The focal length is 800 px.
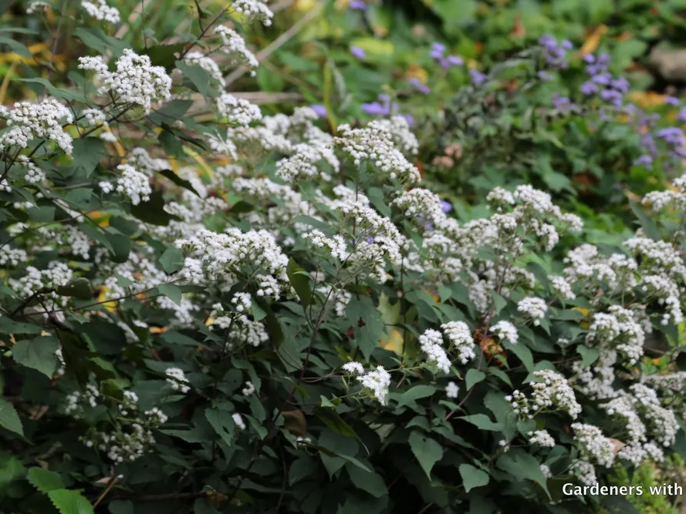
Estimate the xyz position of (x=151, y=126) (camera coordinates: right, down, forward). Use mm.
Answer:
(-636, -433, 2656)

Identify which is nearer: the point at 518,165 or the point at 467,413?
the point at 467,413

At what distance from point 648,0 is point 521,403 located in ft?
19.1

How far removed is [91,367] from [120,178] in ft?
1.89

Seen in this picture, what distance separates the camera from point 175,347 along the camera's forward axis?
2.68 meters

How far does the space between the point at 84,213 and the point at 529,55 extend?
2.80 meters

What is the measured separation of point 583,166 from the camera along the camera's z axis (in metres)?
4.47

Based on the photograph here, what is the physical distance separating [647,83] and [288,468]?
5.11 metres

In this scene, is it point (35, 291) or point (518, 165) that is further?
point (518, 165)

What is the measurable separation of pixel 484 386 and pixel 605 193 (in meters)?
2.46

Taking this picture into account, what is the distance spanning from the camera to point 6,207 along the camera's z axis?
2.47 m

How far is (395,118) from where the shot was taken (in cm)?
303

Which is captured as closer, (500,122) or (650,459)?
(650,459)

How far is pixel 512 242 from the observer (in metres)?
2.57

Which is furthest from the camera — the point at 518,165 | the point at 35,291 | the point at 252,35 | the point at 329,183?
the point at 252,35

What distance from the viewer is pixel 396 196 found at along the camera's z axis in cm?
256

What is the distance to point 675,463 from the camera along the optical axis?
301 centimetres

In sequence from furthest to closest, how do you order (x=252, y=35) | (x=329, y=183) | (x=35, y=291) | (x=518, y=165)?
(x=252, y=35), (x=518, y=165), (x=329, y=183), (x=35, y=291)

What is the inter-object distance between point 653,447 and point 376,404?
884 millimetres

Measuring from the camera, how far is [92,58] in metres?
2.20

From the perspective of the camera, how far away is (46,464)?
9.21 feet

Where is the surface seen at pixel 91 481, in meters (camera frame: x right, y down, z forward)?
(-0.84, 0.75, 2.67)

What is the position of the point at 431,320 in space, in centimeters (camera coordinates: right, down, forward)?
(27, 20, 246)
